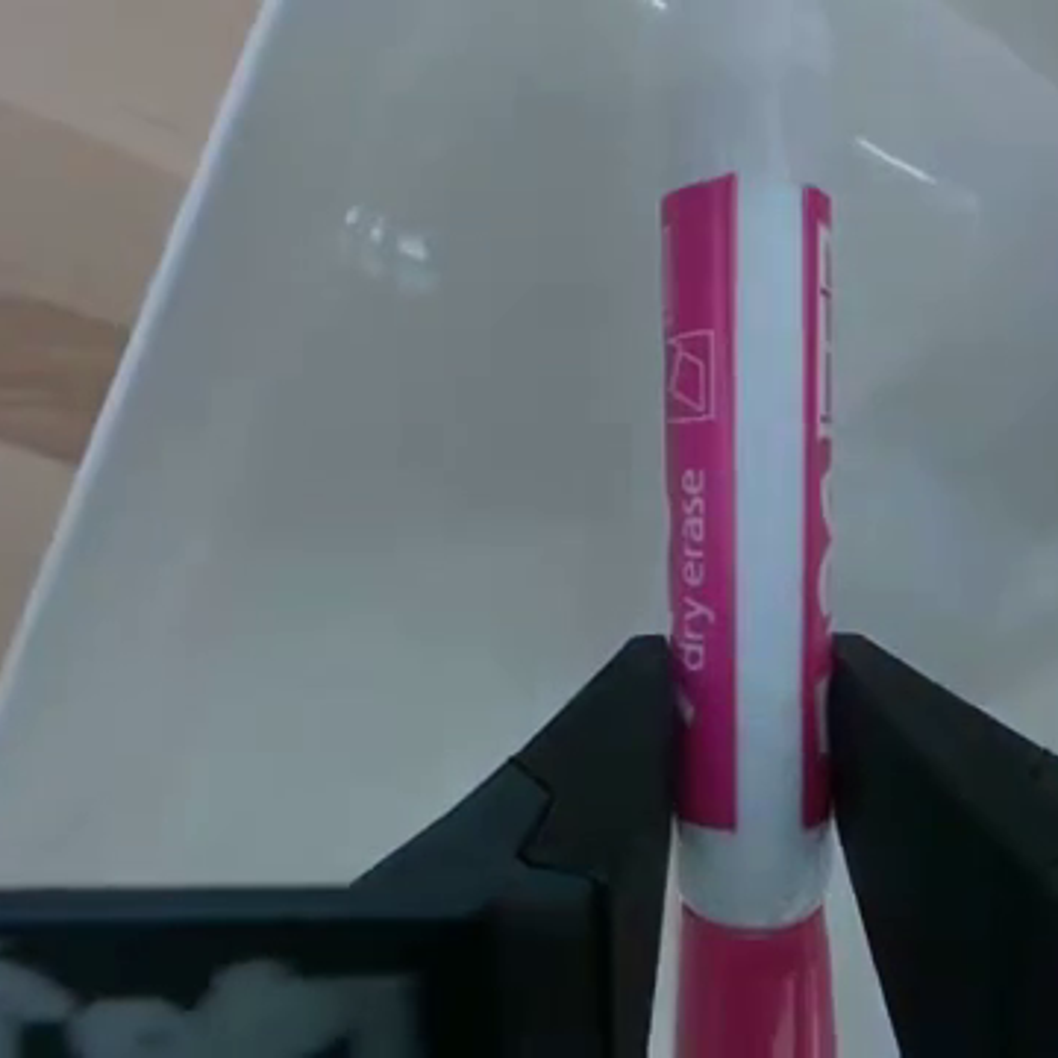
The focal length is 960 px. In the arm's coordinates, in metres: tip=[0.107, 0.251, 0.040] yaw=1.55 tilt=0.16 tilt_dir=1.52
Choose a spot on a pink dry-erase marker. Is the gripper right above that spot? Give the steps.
Pink dry-erase marker: at (745, 501)
Where the gripper would land: (764, 683)
Error right in the image ≈ -0.006 m
Error up in the image ≈ 0.027 m
Image right, in the arm's axes = (cos(yaw), sin(yaw)) = (cos(1.55), sin(1.55)) = (0.021, 1.000)
Image up, in the arm's axes = (-sin(yaw), cos(yaw)) = (-1.000, 0.021)
Move = error right * image right + error up * image up = -0.006 * (0.021, 1.000) + 0.027 * (-1.000, 0.021) = (-0.027, -0.005) m
Target = tip + move = (0.107, 0.251) + (-0.027, -0.005) = (0.080, 0.246) m
Distance to move = sqrt((-0.027)^2 + (-0.005)^2) = 0.027 m
Lined up (within 0.02 m)? 0.027 >= 0.02, so no
